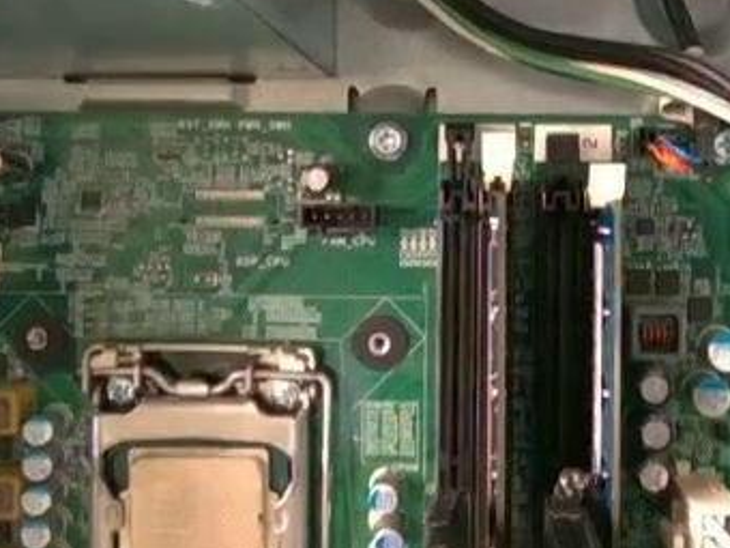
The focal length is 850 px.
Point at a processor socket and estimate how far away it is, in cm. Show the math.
Pixel: (200, 508)
Edges: (125, 527), (271, 527)
Span in pixels = 271 - 125 = 146 px
True span ≈ 3.1 cm
Depth = focal length · true span / span in pixels = 850 · 3.1 / 146 = 18.0 cm
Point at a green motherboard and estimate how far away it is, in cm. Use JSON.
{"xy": [269, 205], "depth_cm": 18.6}
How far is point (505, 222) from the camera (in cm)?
16.9
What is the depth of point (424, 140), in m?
0.185
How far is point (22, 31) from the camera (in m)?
0.141
